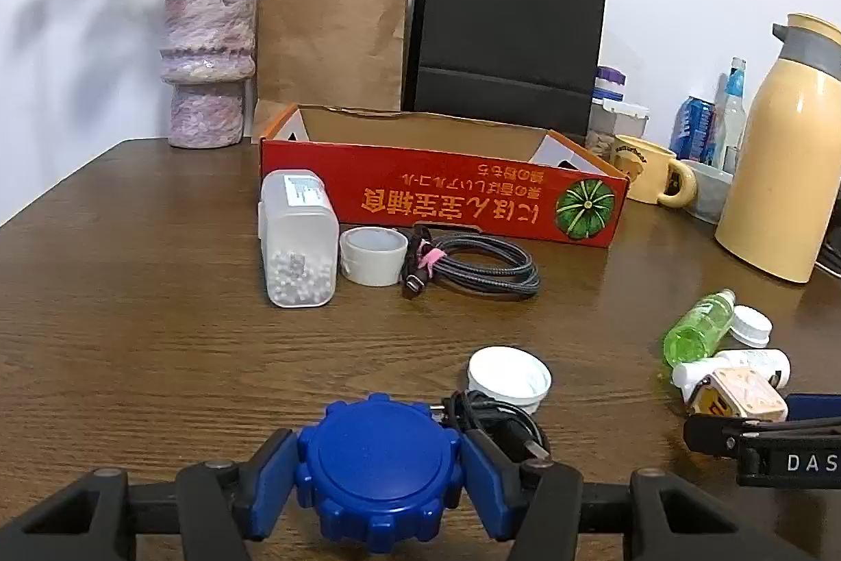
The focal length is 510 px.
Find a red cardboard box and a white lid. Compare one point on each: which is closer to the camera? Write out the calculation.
Red cardboard box: pixel (390, 168), depth ~ 40.4 cm
White lid: pixel (504, 372), depth ~ 24.2 cm
Comparison: 24.2 < 40.4
Closer: white lid
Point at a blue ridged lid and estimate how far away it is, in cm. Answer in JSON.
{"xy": [378, 472], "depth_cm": 13.1}
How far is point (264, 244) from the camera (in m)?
0.302
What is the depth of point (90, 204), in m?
0.441
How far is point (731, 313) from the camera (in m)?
0.306
